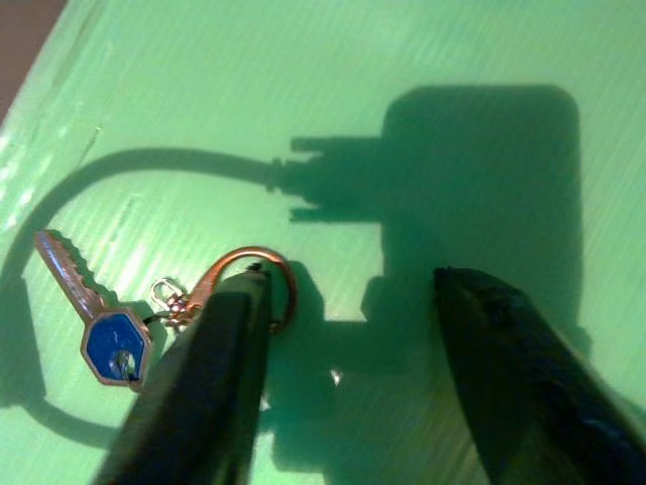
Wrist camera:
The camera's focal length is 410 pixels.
Camera distance of the surface at [492, 180]?
Answer: About 0.105 metres.
The surface at [295, 334]: more than 0.18 metres from the lens or not?
Answer: No.
I'm wondering how far the surface at [473, 156] is from the surface at [323, 171].
Answer: About 0.039 metres.
